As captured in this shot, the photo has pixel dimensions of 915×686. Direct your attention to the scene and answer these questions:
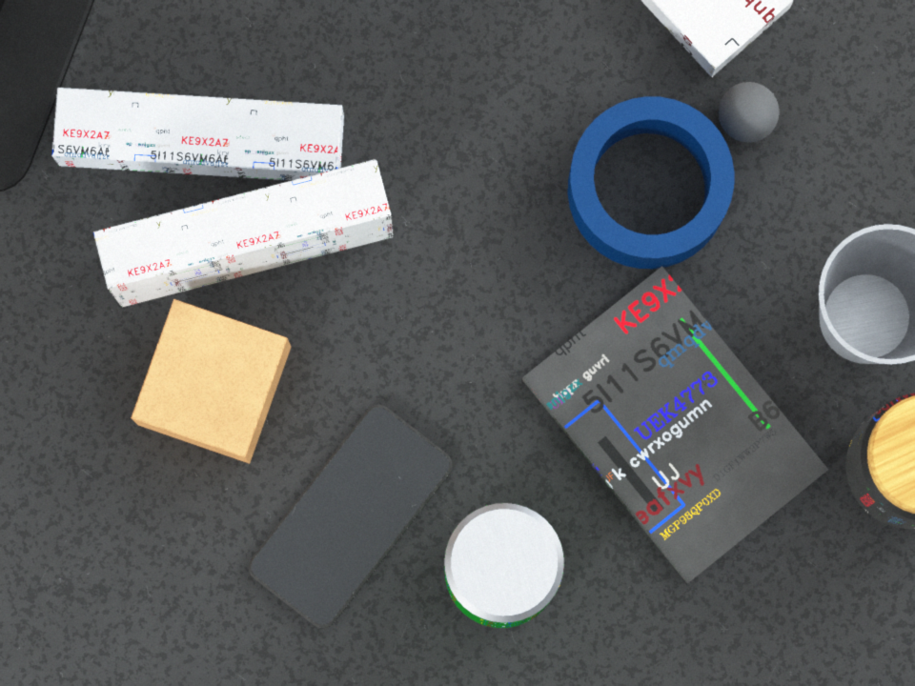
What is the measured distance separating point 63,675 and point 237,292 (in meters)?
0.28

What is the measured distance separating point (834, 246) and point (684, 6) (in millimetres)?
187

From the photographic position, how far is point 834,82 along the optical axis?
82.32 inches

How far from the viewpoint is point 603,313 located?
81.04 inches

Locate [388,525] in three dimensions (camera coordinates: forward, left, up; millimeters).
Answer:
(2046, 45, -119)

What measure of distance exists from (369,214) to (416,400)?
0.14m

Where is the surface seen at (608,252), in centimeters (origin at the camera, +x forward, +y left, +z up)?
(205.3, -9.9, 6.0)

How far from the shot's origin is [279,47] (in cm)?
209.3

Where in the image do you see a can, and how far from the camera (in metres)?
(503, 565), 1.941 metres

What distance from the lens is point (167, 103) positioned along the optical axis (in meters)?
2.05

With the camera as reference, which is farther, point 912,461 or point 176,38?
point 176,38

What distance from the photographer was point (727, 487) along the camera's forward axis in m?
2.04

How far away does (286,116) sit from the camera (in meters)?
2.05

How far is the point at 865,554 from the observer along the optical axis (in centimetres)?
205.2

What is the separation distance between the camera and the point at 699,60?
82.07 inches

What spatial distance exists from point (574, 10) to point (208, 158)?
266 millimetres
